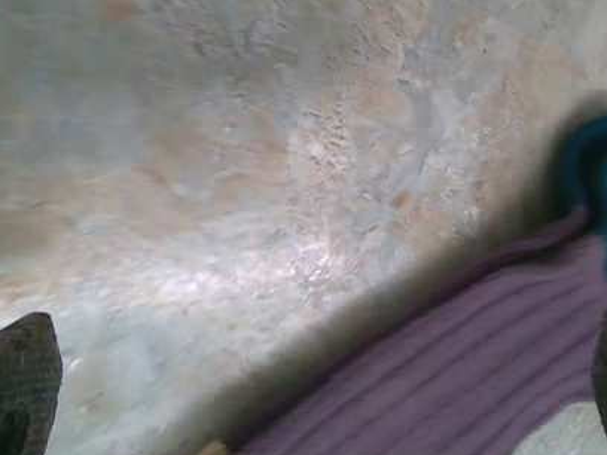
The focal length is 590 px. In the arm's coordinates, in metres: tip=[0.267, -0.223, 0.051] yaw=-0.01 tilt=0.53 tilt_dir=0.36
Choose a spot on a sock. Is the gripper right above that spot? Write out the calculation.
Sock: pixel (429, 411)
Where the gripper would land: (232, 236)
Gap right in the picture ≈ 0.055 m
Gap up in the picture ≈ -0.067 m
Picture right, in the arm's axes = (cos(yaw), sin(yaw)) = (cos(-0.01), sin(-0.01)) = (1.000, -0.010)
Picture up, in the arm's axes = (-sin(yaw), cos(yaw)) = (0.010, 1.000)
Move = gap right * picture right + gap up * picture up = 0.055 * (1.000, -0.010) + (-0.067) * (0.010, 1.000) = (0.054, -0.068) m
New position = tip + move = (0.267, -0.223) + (0.054, -0.068) = (0.321, -0.291) m
Distance to move = sqrt(0.054^2 + (-0.068)^2) = 0.087 m
Lined up (within 0.02 m)? 0.087 >= 0.02, so no
